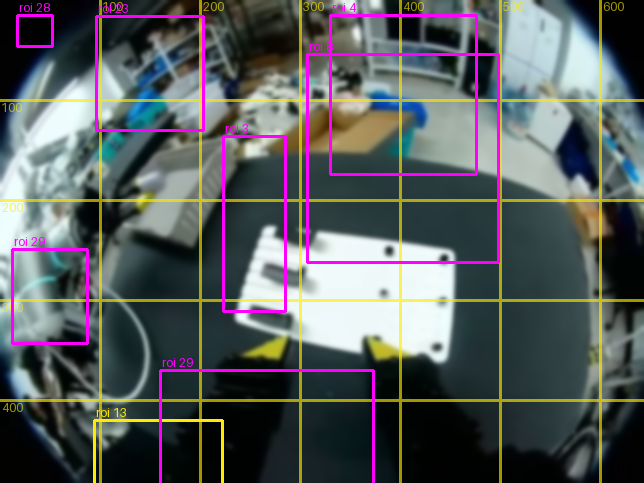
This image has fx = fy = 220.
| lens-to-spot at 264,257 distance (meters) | 0.33 |
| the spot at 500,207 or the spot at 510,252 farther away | spot at 500,207 |
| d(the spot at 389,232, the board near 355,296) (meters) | 0.11 |
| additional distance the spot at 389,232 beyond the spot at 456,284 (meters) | 0.06 |
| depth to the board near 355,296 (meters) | 0.28 |
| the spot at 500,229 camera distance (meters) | 0.28 |
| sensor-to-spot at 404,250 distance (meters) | 0.29 |
